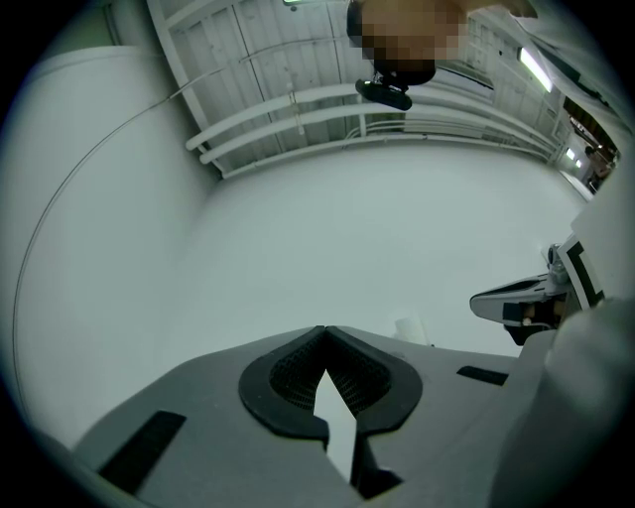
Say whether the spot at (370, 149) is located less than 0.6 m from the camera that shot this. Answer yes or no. No
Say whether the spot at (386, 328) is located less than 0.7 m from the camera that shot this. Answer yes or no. Yes
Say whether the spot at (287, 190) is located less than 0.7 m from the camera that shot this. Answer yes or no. No
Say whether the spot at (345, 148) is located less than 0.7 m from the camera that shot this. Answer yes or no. No
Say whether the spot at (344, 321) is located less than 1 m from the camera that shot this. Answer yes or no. Yes
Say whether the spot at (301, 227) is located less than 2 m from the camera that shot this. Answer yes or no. Yes
